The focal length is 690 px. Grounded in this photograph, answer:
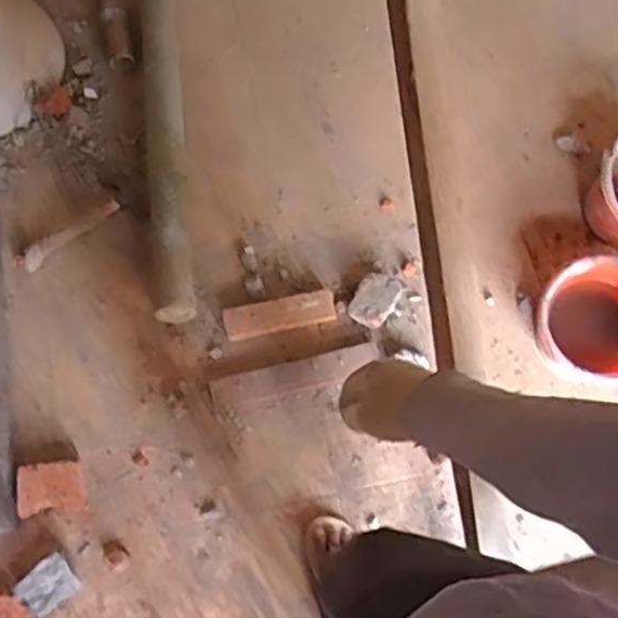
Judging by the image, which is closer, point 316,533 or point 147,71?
point 316,533

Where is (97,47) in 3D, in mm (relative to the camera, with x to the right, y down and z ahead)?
(-477, -591, 1522)

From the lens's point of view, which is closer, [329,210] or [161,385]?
[161,385]

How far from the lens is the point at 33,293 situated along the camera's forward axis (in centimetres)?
136.2

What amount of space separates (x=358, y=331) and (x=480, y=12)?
851mm

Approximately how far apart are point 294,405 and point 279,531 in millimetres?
225

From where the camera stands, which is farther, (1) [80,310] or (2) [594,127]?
(2) [594,127]

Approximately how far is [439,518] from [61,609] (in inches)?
26.58

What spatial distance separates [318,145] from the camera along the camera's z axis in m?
1.511

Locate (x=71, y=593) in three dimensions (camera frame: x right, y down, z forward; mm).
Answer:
(-403, 483, 1197)

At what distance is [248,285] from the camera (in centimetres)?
138.8

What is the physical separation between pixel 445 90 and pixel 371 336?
1.939 feet

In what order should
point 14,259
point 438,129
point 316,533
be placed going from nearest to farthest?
point 316,533 → point 14,259 → point 438,129

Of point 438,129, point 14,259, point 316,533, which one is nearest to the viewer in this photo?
point 316,533

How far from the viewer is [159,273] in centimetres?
137.2

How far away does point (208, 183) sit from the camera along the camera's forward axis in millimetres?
1437

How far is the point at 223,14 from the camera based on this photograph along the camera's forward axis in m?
1.567

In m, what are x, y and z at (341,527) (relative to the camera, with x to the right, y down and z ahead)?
(0.057, 0.387, 1.260)

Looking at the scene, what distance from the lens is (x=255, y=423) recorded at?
1.315 meters

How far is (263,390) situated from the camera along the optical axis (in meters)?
1.312

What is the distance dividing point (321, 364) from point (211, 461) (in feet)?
0.889

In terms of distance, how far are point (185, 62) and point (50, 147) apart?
350mm

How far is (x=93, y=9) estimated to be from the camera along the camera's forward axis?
61.30 inches
